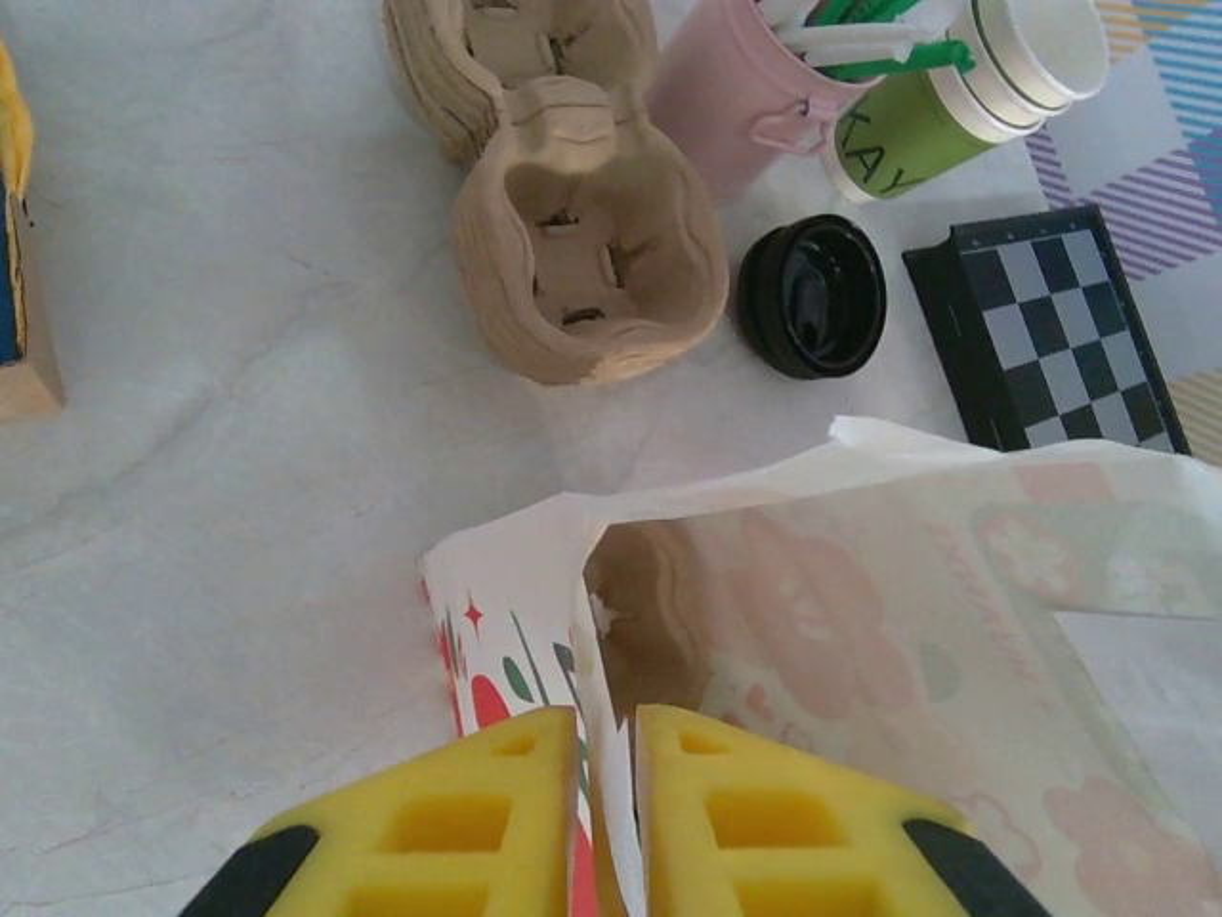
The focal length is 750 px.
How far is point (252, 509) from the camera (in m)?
0.30
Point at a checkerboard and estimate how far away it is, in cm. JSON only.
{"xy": [1041, 342], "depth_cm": 50.2}
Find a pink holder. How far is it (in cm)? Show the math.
Pixel: (736, 100)
Edge pixels: (676, 35), (811, 153)
Size in pixels = √((811 - 676)² + (153 - 35)²) = 179 px
Real size ≈ 9.2 cm
Distance from the camera = focal length × real size / size in pixels = 750 × 9.2 / 179 = 38.5 cm
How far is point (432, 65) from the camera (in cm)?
30.2
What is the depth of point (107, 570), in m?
0.28
